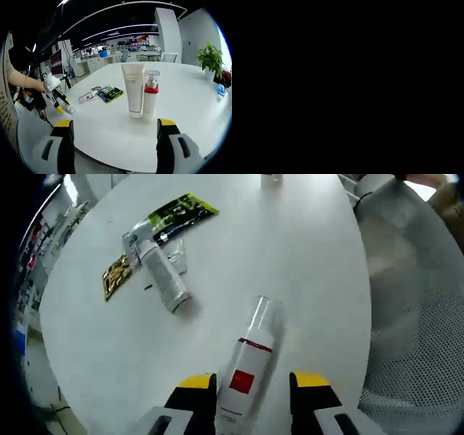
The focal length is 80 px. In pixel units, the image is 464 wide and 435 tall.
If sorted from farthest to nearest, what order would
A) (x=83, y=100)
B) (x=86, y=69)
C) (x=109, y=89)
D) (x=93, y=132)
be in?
(x=86, y=69) > (x=109, y=89) > (x=83, y=100) > (x=93, y=132)

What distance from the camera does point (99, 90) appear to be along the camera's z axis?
481 mm

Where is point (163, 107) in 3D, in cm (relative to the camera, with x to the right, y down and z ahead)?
(19.9, 8.3, 25.6)

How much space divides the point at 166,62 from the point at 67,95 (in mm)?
1229

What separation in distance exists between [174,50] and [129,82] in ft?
9.01

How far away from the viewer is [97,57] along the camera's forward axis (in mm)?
3274

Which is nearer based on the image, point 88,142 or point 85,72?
point 88,142

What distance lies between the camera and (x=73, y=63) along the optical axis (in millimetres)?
3344

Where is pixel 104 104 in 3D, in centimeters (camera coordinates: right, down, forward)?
(-5.0, 8.2, 35.3)

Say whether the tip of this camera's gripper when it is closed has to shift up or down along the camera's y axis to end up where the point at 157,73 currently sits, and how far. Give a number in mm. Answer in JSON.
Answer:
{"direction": "up", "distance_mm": 88}

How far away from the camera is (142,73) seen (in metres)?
0.18

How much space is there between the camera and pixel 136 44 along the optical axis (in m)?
4.42

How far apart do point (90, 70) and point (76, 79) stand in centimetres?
89.6

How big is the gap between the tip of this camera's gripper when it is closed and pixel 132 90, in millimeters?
97

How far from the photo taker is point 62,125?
75 millimetres

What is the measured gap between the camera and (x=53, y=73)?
0.62 m

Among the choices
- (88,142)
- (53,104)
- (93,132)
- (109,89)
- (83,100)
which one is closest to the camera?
(88,142)

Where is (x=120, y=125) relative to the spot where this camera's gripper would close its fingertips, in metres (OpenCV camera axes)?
(0.008, 0.076, 0.105)

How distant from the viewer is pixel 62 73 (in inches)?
20.80

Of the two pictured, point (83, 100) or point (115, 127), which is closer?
point (115, 127)

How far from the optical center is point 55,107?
10.93 inches

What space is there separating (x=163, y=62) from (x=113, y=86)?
83.2cm

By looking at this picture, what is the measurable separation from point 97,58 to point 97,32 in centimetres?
283.3

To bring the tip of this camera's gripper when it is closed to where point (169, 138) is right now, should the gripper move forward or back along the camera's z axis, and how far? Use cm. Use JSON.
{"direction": "back", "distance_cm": 8.0}

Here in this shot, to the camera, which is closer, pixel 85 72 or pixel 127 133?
pixel 127 133

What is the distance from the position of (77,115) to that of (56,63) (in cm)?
55.7

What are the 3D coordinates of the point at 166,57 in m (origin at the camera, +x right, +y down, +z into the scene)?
(0.797, -0.463, 0.917)
